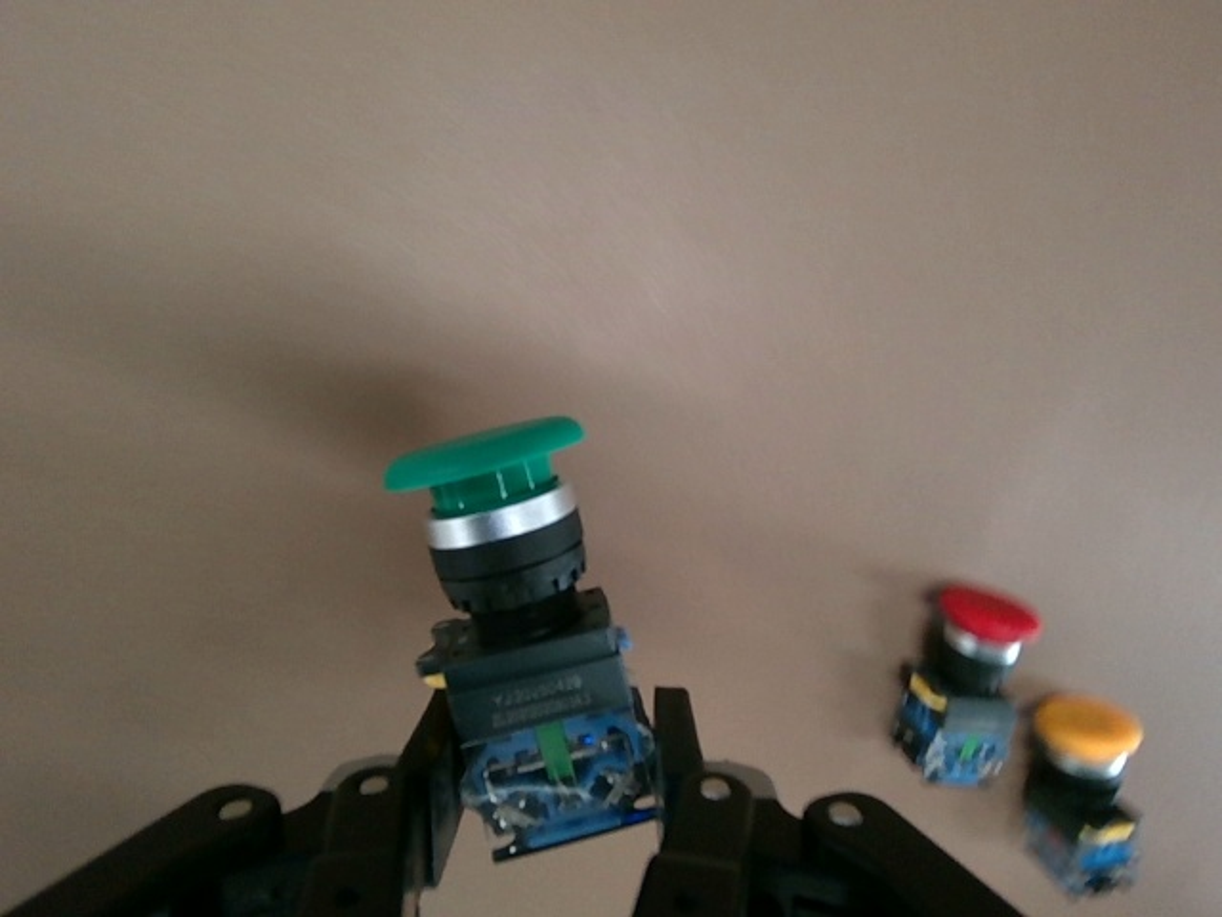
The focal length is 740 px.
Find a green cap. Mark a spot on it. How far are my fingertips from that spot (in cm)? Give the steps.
Where the fingertips would meet: at (567, 730), depth ≈ 16.4 cm
Green cap: at (489, 469), depth ≈ 13.4 cm
Forward = object depth - fingertip depth = 13.4 - 16.4 = -3.0 cm
Right of the fingertips ≈ -1.2 cm
Down from the fingertips ≈ -5.8 cm
Straight-line distance = sqrt(forward^2 + right^2 + down^2) = sqrt((-3.0)^2 + (-1.2)^2 + (-5.8)^2) = 6.6 cm
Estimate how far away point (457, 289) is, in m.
0.259
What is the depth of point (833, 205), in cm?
27.3
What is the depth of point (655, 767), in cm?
13.6
